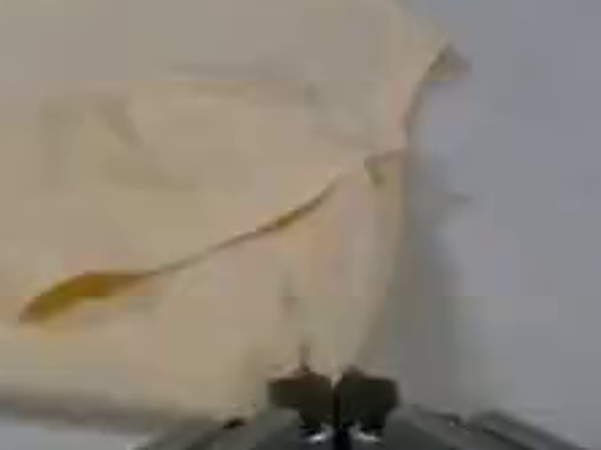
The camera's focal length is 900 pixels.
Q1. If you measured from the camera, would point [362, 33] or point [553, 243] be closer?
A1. point [553, 243]

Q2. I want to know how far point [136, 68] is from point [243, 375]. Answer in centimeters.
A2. 18.4

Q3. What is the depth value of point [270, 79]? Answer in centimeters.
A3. 37.5

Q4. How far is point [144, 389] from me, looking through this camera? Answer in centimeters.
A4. 23.8

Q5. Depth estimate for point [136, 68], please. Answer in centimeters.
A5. 38.3

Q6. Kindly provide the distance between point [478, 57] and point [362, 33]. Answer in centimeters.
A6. 5.4

